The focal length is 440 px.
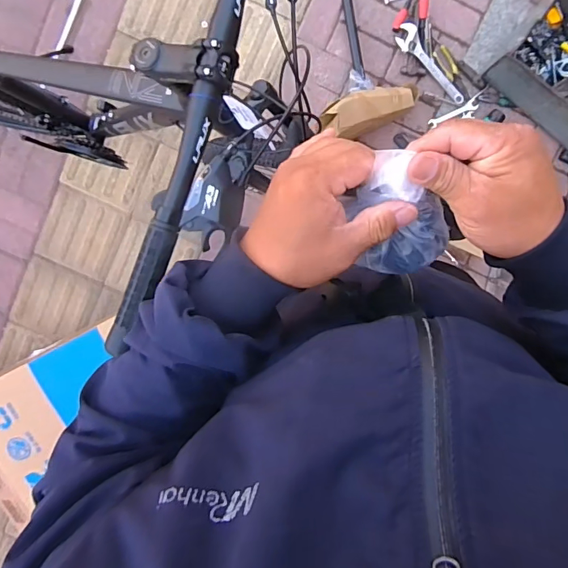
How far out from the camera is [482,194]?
0.284m

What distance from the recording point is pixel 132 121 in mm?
780

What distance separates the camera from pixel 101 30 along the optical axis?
1.296 meters

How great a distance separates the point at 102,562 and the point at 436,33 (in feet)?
4.770

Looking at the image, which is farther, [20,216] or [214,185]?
[20,216]

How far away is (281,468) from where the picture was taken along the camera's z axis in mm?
230

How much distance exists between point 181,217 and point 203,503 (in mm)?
292

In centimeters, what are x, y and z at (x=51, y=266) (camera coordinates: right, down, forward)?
(-72.9, -5.8, 144.1)

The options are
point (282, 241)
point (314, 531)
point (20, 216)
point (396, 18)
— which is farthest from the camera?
point (20, 216)

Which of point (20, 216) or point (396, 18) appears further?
point (20, 216)

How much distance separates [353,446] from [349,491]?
0.021m

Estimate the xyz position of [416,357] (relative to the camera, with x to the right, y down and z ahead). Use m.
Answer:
(0.079, 0.043, 0.259)

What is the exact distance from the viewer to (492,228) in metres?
0.290

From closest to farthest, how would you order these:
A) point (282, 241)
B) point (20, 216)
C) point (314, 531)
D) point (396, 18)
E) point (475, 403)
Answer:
point (314, 531) < point (475, 403) < point (282, 241) < point (396, 18) < point (20, 216)

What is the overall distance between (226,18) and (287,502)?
1.429 feet

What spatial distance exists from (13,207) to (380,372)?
151.2 centimetres

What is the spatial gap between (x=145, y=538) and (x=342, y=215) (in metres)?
0.224

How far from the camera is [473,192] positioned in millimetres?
286

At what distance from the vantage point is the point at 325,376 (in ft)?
0.848

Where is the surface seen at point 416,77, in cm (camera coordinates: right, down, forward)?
(40.3, -62.4, 129.1)

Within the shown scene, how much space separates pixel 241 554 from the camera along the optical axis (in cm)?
21.3

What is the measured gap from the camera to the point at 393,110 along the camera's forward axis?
124.3 centimetres

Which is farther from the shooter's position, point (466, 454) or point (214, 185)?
point (214, 185)
